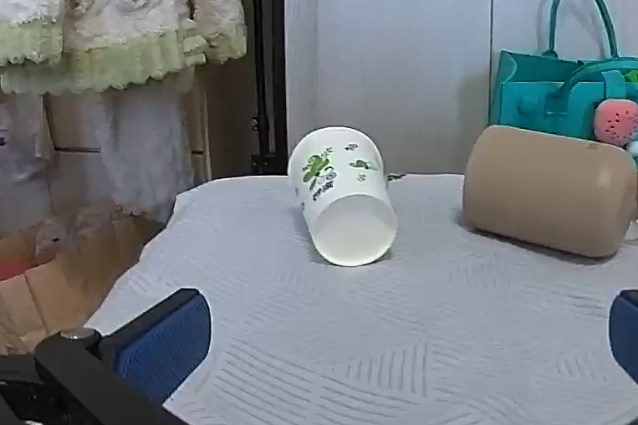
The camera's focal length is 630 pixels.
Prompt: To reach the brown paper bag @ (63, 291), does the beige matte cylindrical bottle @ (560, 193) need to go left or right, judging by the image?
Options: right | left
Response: left

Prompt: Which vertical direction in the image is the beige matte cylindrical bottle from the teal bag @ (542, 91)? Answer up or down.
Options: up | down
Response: down

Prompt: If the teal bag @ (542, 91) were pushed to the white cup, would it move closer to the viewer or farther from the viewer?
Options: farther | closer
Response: closer

